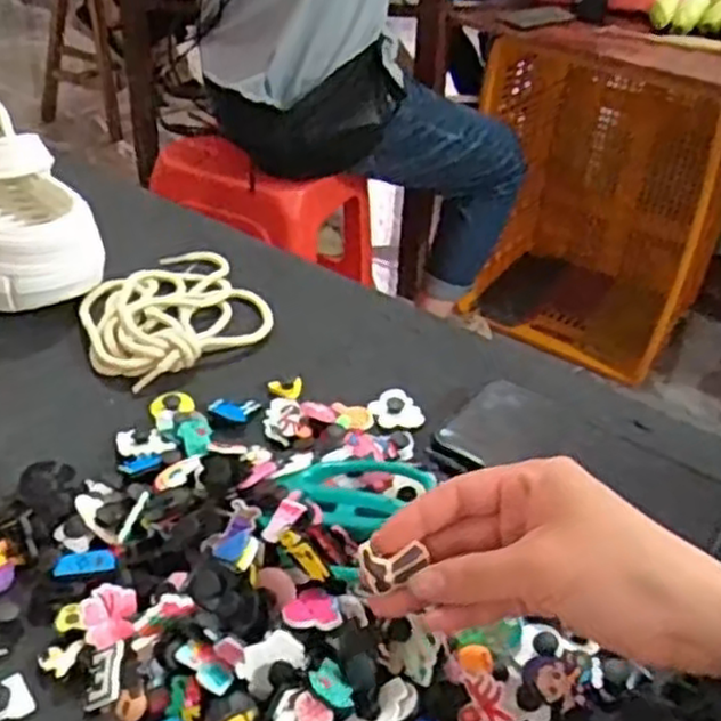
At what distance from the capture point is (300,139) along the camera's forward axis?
4.497ft

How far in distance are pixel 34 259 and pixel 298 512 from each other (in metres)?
0.287

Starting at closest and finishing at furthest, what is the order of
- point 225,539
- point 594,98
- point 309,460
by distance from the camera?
point 225,539
point 309,460
point 594,98

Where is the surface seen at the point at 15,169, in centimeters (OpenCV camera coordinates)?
(-23.3, -12.9, 57.2)

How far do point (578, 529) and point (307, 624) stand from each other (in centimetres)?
12.7

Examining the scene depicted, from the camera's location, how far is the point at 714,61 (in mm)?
1509

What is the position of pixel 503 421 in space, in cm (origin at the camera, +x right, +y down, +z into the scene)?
(8.8, 3.8, 52.3)

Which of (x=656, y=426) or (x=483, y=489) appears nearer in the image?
(x=483, y=489)

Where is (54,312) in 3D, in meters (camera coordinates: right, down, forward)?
(-0.214, -0.034, 0.592)

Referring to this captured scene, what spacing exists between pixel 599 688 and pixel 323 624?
0.129m

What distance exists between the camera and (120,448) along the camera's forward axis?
19.24 inches

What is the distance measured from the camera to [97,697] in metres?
0.365

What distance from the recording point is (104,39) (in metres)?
2.555

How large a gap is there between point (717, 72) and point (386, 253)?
3.736 ft

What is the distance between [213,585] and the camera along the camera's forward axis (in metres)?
0.381

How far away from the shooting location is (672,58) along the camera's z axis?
1.522m

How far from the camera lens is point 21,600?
0.410 metres

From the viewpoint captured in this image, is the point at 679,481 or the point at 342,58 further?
the point at 342,58

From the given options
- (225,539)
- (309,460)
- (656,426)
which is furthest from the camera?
(656,426)

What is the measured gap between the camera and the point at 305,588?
1.290 feet

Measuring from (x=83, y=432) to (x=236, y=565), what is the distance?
16.6 cm

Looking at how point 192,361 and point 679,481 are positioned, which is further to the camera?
point 192,361

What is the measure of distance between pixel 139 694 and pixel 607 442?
30.8cm
